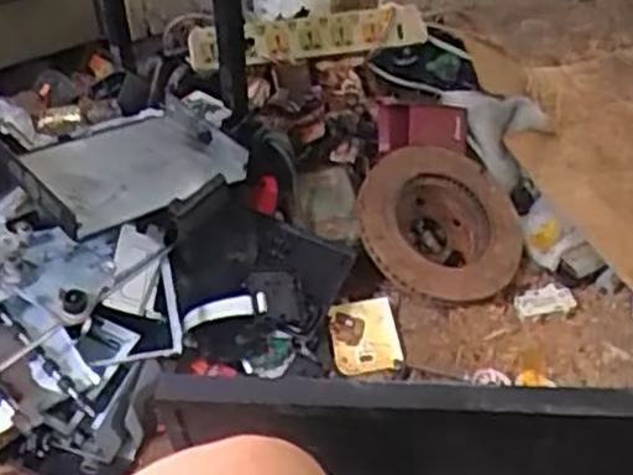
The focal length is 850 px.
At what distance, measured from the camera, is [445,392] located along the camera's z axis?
63.7cm

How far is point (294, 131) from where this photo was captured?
1.340m

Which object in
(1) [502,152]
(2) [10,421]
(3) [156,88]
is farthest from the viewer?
(3) [156,88]

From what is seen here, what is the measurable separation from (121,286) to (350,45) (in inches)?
25.27

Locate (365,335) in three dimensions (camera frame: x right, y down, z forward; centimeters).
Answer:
(6.5, 13.1, 113.3)

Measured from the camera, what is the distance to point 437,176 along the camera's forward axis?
49.41 inches

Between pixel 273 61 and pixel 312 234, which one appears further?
pixel 273 61

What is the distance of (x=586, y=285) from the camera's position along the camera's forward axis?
1.217 meters

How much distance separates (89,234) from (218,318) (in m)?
0.199

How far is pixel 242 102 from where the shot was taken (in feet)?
4.627

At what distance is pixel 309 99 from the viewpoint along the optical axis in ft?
4.543

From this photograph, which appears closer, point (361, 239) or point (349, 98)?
point (361, 239)

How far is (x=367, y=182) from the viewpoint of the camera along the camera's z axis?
49.41 inches

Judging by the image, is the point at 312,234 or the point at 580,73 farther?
the point at 580,73

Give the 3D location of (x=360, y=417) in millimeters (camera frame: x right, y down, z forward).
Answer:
(34, 139, 657)

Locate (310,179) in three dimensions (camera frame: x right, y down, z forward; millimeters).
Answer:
(-8, -87, 1287)

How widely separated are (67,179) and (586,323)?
745 mm

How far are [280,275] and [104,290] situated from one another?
233mm

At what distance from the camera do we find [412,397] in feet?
2.084

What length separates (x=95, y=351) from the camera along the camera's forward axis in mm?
1049

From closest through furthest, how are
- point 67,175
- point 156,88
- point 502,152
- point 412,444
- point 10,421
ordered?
point 412,444 < point 10,421 < point 67,175 < point 502,152 < point 156,88

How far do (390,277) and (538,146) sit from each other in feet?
1.205

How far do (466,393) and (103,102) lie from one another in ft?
3.599
